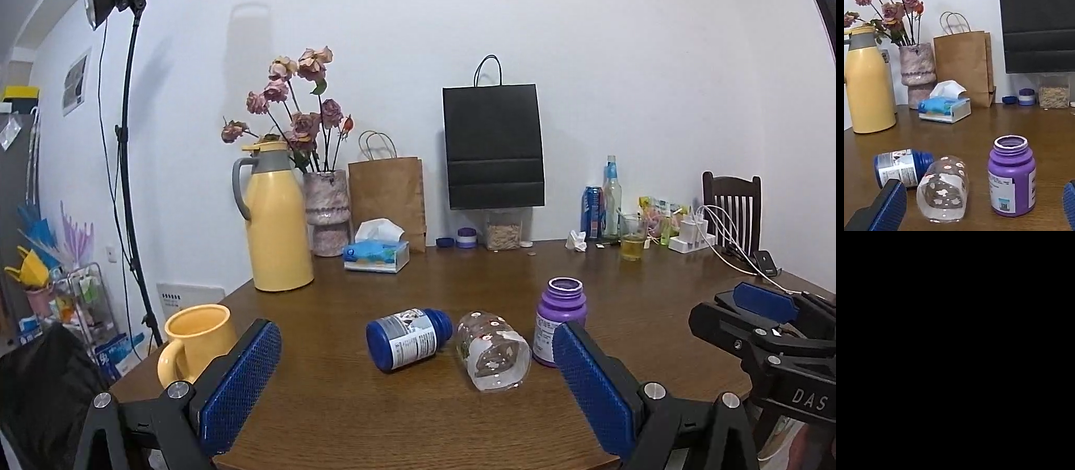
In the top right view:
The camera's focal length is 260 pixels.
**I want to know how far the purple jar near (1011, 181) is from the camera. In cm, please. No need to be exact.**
31 centimeters

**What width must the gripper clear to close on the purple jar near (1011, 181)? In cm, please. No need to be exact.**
6 centimeters

